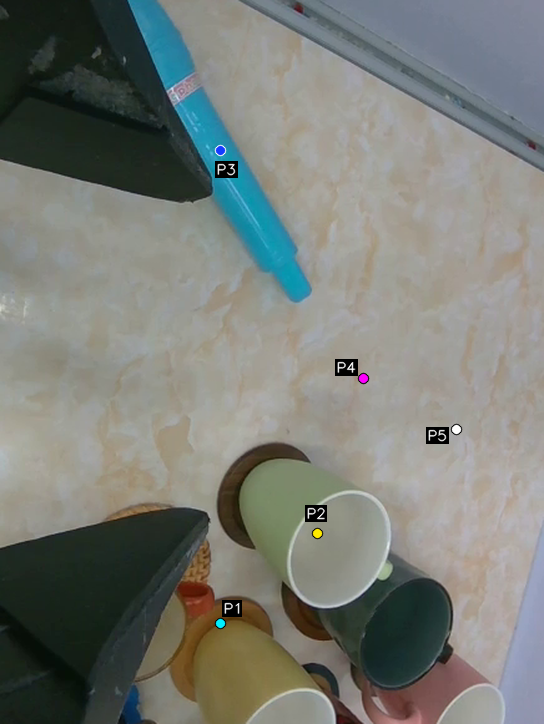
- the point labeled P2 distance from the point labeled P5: 20.6 cm
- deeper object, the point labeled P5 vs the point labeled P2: the point labeled P5
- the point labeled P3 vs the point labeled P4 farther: the point labeled P4
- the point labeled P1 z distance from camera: 43.7 cm
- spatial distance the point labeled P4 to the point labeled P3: 22.9 cm
